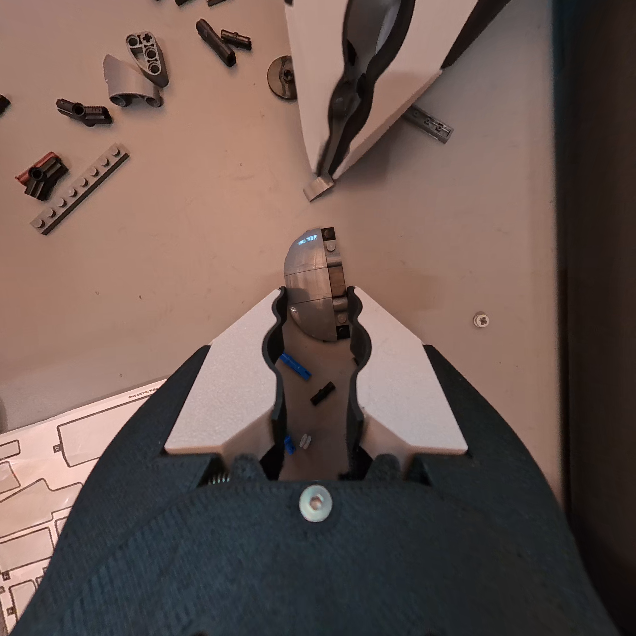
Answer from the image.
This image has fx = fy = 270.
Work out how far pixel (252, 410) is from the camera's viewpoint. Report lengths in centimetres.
7.1 centimetres
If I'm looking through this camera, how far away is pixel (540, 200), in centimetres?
16.1 centimetres
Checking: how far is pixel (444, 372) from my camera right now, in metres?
0.082 metres
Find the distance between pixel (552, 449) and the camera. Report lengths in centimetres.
16.2 centimetres
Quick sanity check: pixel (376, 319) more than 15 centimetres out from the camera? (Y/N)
N
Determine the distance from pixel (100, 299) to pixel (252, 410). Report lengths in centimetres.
13.6 centimetres
